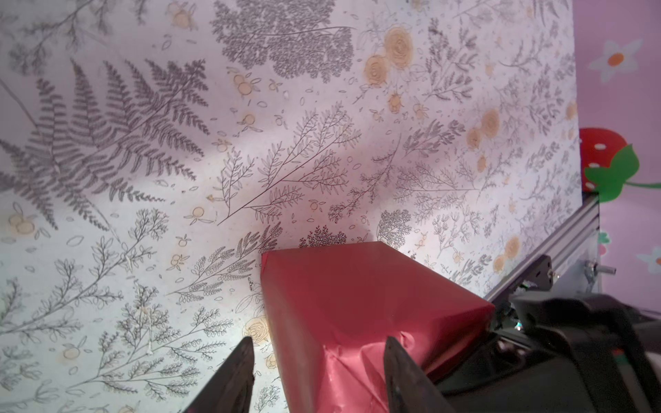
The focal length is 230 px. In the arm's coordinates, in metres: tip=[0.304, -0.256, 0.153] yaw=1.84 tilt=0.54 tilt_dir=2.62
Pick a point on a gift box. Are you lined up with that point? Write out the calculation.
Gift box: pixel (345, 296)
Going straight down, the gripper lands at: (263, 262)
Gap right in the image ≈ 0.038 m
Gap up in the image ≈ -0.003 m
Image right, in the arm's axes = (cos(yaw), sin(yaw)) = (cos(1.84), sin(1.84)) = (-0.266, 0.964)
Image up, in the arm's axes = (-sin(yaw), cos(yaw)) = (-0.964, -0.266)
Move = gap right * image right + gap up * image up = 0.038 * (-0.266, 0.964) + (-0.003) * (-0.964, -0.266) = (-0.007, 0.037) m
New position = tip + move = (0.304, -0.256) + (-0.007, 0.037) = (0.297, -0.219) m
Length of the move = sqrt((-0.007)^2 + 0.037^2) = 0.038 m
Lined up (within 0.02 m)? 0.038 >= 0.02, so no
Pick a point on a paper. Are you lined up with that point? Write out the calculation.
Paper: pixel (212, 134)
Going straight down, the gripper lands at: (263, 262)
Gap right in the image ≈ -0.039 m
Gap up in the image ≈ 0.107 m
Image right, in the arm's axes = (cos(yaw), sin(yaw)) = (cos(1.84), sin(1.84)) = (-0.266, 0.964)
Image up, in the arm's axes = (-sin(yaw), cos(yaw)) = (-0.964, -0.266)
Move = gap right * image right + gap up * image up = -0.039 * (-0.266, 0.964) + 0.107 * (-0.964, -0.266) = (-0.093, -0.066) m
New position = tip + move = (0.304, -0.256) + (-0.093, -0.066) = (0.211, -0.322) m
Length of the move = sqrt((-0.093)^2 + (-0.066)^2) = 0.114 m
Lined up (within 0.02 m)? 0.114 >= 0.02, so no
